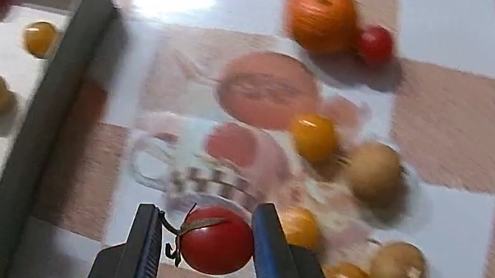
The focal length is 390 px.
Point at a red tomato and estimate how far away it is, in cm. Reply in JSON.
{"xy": [219, 245], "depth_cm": 10.9}
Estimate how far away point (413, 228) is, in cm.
16.2
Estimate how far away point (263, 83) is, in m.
0.198
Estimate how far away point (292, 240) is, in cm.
15.7
